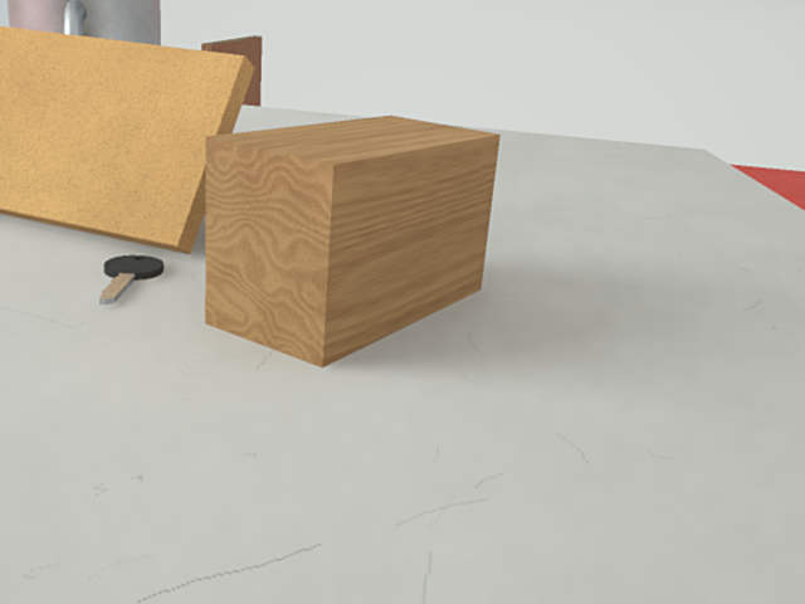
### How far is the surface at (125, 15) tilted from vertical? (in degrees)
0

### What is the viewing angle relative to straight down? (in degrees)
70

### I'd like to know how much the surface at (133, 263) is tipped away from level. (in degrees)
2

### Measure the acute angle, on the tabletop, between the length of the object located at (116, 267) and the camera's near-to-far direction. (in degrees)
6

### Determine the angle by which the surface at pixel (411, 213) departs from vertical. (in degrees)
0

